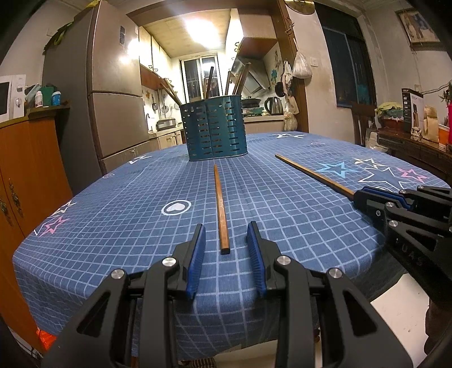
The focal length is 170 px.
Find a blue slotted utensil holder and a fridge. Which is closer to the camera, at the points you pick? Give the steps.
Blue slotted utensil holder: at (215, 129), depth ~ 37.3 cm
Fridge: at (113, 107), depth ~ 73.6 cm
Comparison: 37.3 < 73.6
Closer: blue slotted utensil holder
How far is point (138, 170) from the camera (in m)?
0.417
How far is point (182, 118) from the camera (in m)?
0.387
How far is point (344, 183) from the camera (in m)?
0.186
